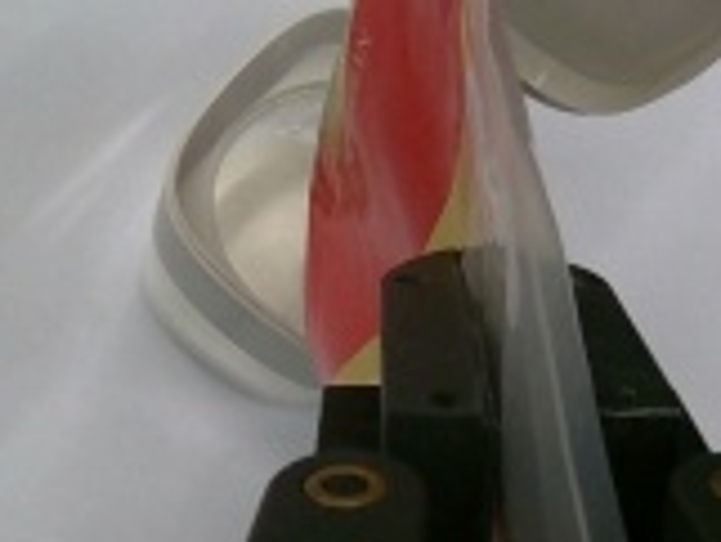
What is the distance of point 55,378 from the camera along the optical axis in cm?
28.9

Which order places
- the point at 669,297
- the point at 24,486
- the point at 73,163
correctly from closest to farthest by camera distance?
the point at 24,486 → the point at 73,163 → the point at 669,297

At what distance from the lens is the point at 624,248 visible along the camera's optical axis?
1.130 ft

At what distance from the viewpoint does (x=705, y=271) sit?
351mm

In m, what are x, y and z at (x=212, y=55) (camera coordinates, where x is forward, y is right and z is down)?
(0.321, -0.048, -0.069)

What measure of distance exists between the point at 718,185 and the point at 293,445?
18.5cm

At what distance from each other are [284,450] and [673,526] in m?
0.235

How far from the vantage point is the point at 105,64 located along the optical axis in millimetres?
311

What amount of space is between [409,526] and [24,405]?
23.7cm

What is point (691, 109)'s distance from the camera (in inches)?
14.24

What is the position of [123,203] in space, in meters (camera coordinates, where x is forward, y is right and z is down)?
(0.304, -0.073, -0.020)

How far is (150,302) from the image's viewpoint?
300 mm

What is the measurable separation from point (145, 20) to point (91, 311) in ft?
0.315

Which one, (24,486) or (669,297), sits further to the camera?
(669,297)

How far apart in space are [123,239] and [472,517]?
234 millimetres

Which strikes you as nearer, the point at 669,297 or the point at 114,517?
the point at 114,517

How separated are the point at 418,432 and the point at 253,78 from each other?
0.151 m

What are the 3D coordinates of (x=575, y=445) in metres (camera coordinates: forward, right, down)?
(0.079, 0.018, 0.015)

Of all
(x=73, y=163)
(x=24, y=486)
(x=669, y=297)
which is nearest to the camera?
(x=24, y=486)

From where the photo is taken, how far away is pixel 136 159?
30.8 centimetres

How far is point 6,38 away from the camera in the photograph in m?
0.306

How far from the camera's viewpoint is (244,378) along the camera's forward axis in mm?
296

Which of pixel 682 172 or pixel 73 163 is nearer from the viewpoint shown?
pixel 73 163
